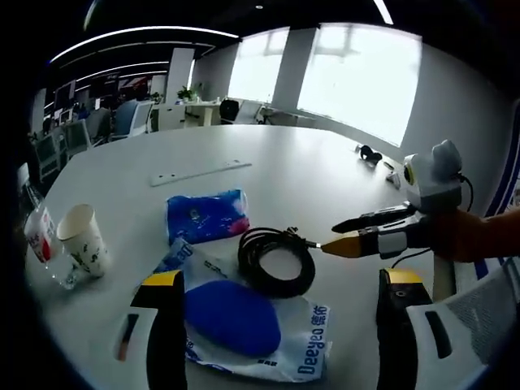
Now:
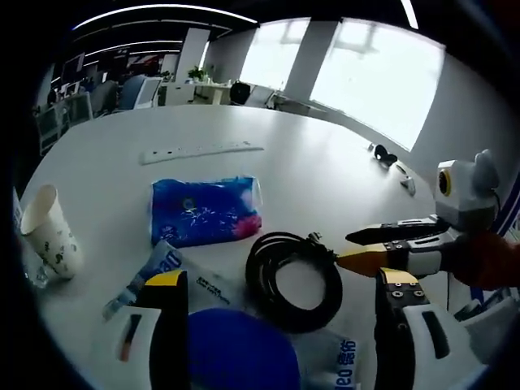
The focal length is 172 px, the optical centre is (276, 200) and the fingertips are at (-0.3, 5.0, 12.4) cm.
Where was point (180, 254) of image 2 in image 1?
[192, 247]
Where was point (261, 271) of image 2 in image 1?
[248, 257]
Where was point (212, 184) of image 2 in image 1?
[210, 197]
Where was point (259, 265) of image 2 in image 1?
[247, 252]
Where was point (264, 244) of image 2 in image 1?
[250, 237]
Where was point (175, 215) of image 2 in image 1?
[184, 222]
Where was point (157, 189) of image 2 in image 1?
[170, 204]
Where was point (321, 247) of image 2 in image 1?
[296, 236]
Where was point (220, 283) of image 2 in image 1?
[220, 264]
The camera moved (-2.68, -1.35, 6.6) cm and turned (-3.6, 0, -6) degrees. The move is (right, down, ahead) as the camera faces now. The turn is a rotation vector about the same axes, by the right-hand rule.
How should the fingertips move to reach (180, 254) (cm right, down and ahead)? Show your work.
Match in image 1: (192, 247)
Lens distortion: too large to triangulate
Estimated depth ~ 13.3 cm
Right of the camera ~ -8.6 cm
Down from the camera ~ 5.0 cm
From the fingertips = (right, down, depth) - fingertips = (-8.6, 5.0, 13.3) - (-0.3, 5.0, 12.4) = (-8.3, 0.0, 0.9) cm
If I closed now, would that point be between the fingertips? no
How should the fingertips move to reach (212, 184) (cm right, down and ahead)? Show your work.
Match in image 1: (210, 197)
Lens distortion: small
Without the rotation = (210, 197) rotated by (3.6, 0, 6) degrees = (211, 179)
Shift in y = 179 - 184 = -5 px, too small to triangulate
Estimated depth ~ 20.3 cm
Right of the camera ~ -7.9 cm
Down from the camera ~ -1.9 cm
From the fingertips = (right, down, depth) - fingertips = (-7.9, -1.9, 20.3) - (-0.3, 5.0, 12.4) = (-7.6, -6.9, 7.9) cm
If I closed now, would that point be between the fingertips? no
